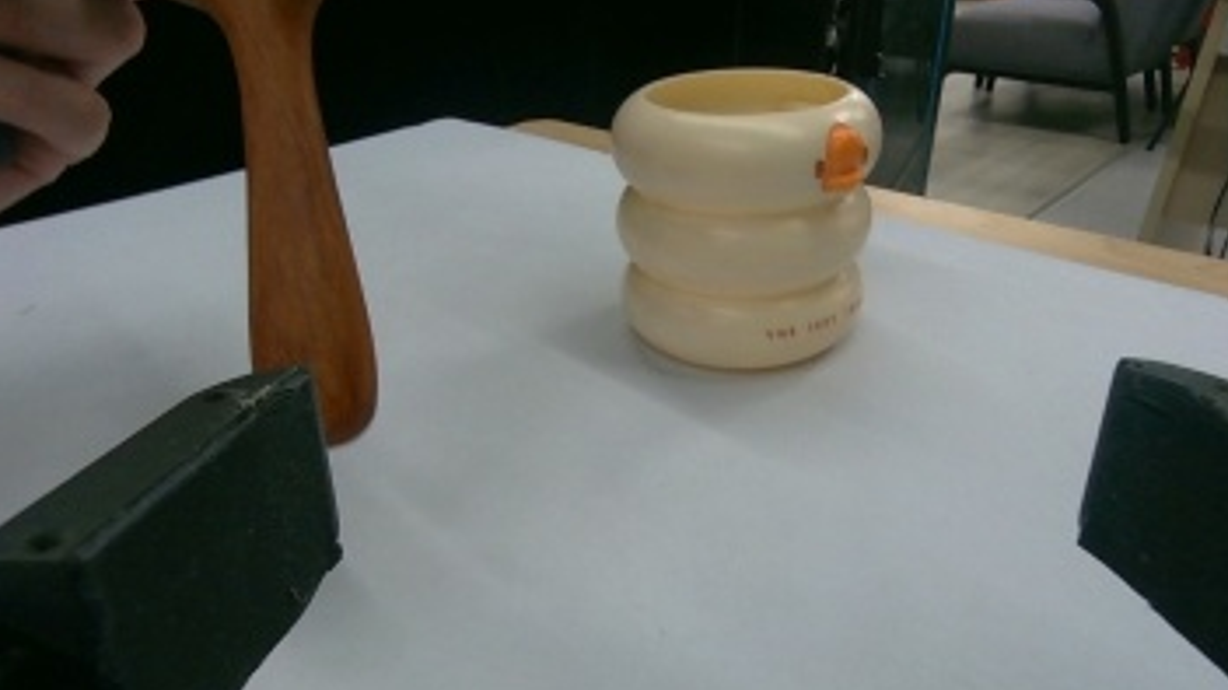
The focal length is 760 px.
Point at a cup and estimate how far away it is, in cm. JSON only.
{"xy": [743, 141], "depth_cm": 25.3}
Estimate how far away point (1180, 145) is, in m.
1.288
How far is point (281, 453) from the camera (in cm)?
7.8
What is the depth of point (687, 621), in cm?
20.6
